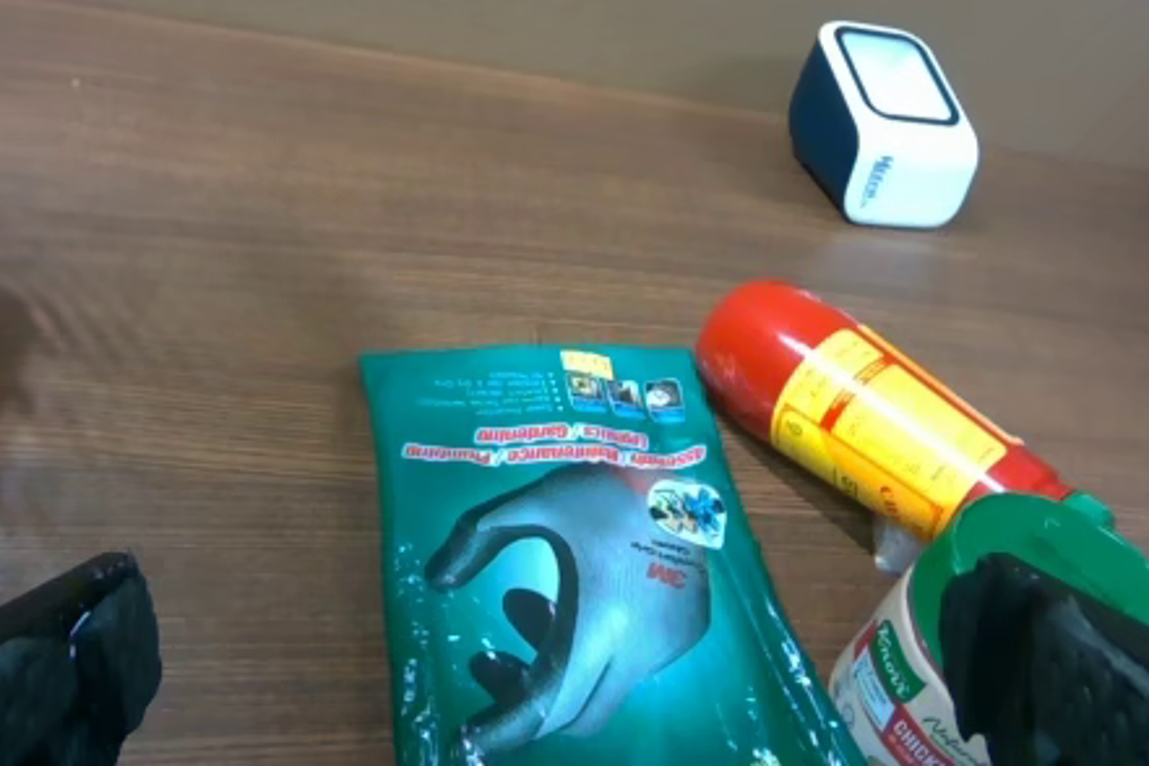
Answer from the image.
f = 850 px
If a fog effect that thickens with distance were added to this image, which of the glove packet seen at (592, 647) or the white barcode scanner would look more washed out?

the white barcode scanner

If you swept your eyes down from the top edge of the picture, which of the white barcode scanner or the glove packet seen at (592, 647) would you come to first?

the white barcode scanner

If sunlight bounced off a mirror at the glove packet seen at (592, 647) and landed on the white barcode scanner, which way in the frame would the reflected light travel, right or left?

right

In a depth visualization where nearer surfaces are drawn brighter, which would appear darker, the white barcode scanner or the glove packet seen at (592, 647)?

the white barcode scanner

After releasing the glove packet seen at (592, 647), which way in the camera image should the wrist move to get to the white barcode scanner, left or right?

right

